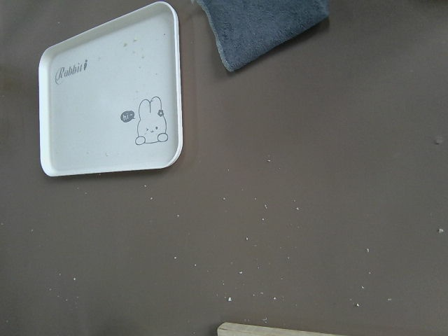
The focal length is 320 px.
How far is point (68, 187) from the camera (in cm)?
54.3
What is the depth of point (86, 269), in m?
0.52
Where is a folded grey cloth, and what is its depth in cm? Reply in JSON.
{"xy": [266, 29], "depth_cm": 35.2}
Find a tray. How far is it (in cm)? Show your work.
Location: (106, 105)
Edges: (107, 23), (112, 172)
Apparent size = √((112 - 107)² + (172 - 23)²) = 149 px
Real size ≈ 22.6 cm
Distance from the camera = focal length × real size / apparent size = 320 × 22.6 / 149 = 48.5 cm
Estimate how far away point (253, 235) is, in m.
0.37
